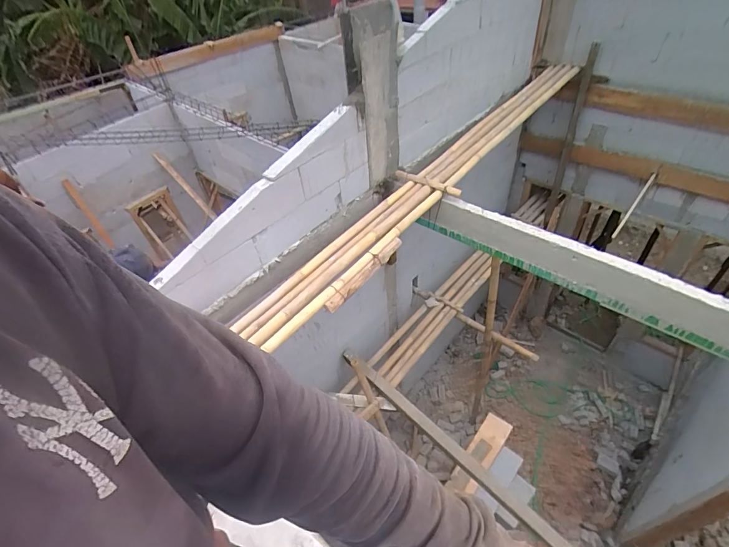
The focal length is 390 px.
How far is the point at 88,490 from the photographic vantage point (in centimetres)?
18.3

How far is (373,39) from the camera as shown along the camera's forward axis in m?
2.01

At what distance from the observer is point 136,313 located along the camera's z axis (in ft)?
0.79

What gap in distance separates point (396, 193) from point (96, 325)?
233.0 centimetres

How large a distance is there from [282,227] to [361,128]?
2.234 ft

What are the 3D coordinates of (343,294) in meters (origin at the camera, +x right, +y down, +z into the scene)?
(-0.100, 0.100, 1.857)

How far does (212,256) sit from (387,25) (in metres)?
1.53

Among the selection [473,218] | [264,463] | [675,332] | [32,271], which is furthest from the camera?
[473,218]

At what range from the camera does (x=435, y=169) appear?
2.69 m

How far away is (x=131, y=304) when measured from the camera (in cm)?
23.9

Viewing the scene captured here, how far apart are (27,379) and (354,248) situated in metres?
1.92

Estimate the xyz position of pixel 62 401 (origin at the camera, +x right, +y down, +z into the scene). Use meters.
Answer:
(-0.143, 0.061, 0.184)

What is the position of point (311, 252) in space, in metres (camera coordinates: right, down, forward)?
(-0.319, -0.129, 2.329)

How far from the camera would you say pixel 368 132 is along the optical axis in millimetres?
2228

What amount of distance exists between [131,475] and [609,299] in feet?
7.61

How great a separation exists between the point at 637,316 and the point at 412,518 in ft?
7.09

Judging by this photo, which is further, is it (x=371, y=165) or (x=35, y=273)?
(x=371, y=165)

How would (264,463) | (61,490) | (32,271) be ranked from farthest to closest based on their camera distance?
(264,463)
(32,271)
(61,490)

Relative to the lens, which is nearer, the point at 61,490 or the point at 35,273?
the point at 61,490

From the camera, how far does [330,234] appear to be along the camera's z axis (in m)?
2.38

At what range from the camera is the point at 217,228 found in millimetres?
1736

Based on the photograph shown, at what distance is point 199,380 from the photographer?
0.872ft

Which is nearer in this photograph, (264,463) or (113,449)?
(113,449)
